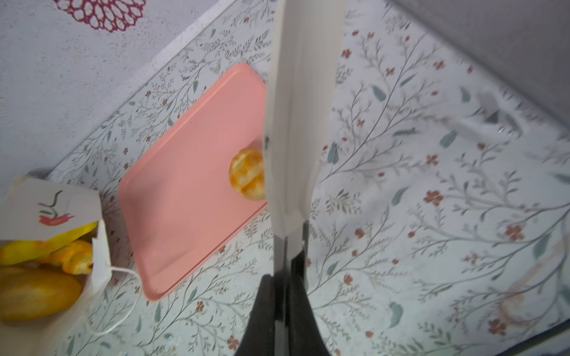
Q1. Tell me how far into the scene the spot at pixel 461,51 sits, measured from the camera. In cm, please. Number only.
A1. 28.0

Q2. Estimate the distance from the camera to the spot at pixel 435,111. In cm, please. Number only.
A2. 27.1

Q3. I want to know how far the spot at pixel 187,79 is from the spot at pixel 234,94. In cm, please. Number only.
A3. 14.5

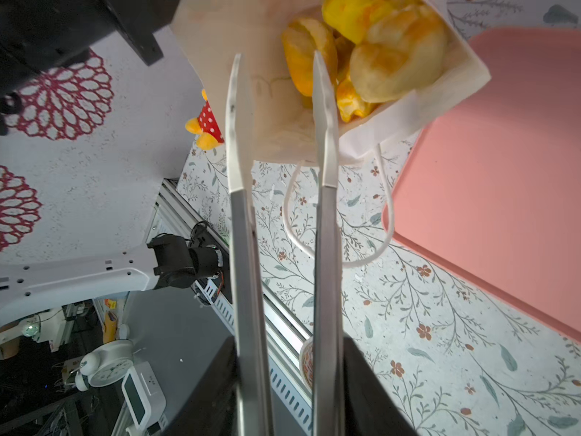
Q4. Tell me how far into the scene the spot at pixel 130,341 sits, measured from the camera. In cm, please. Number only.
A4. 71.6

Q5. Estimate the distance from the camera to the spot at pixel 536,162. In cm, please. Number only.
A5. 26.6

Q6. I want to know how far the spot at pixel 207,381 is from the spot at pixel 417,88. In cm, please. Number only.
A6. 22.2

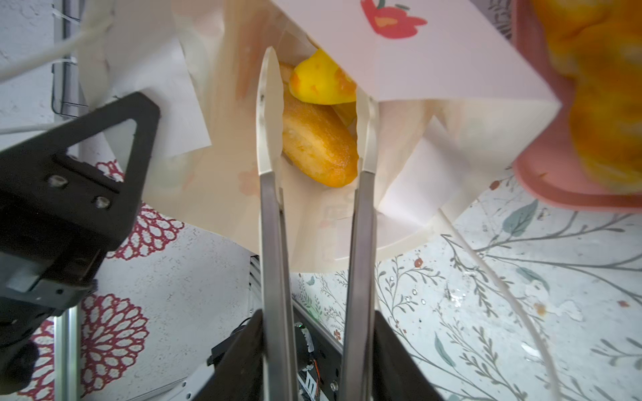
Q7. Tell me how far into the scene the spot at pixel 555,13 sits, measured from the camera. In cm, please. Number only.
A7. 13.7

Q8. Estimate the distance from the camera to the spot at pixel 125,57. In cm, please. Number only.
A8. 13.2

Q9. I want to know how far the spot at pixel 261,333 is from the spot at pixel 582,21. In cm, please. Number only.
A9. 22.5

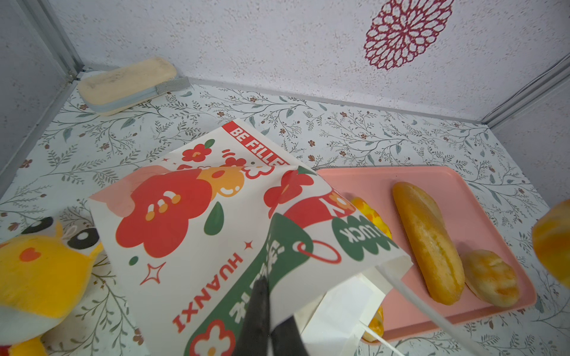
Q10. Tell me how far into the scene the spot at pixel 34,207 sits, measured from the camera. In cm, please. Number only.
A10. 29.2

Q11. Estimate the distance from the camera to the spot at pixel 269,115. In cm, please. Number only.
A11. 47.2

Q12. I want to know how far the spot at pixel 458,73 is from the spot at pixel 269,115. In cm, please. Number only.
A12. 52.3

